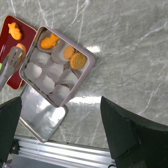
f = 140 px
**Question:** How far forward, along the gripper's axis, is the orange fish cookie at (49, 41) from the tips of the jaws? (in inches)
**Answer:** Along the tool axis, the orange fish cookie at (49, 41) sits beyond the tool tip by 11.3 in.

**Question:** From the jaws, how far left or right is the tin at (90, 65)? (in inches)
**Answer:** The side offset from the fingertips to the tin at (90, 65) works out to 2.8 in to the right.

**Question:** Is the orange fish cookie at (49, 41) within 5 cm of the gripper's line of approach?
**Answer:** no

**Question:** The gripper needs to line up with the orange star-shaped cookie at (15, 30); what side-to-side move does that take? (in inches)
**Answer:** The side-to-side move that centers the gripper on the orange star-shaped cookie at (15, 30) is 6.7 in to the left.

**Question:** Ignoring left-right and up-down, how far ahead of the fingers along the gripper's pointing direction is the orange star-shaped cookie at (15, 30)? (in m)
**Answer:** Along the gripper's pointing direction, the orange star-shaped cookie at (15, 30) lies ahead of the fingertips by 0.360 m.

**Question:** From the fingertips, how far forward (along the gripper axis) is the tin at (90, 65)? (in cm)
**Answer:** The tin at (90, 65) lies ahead of the gripper tips, along the gripper axis, by 18.6 cm.

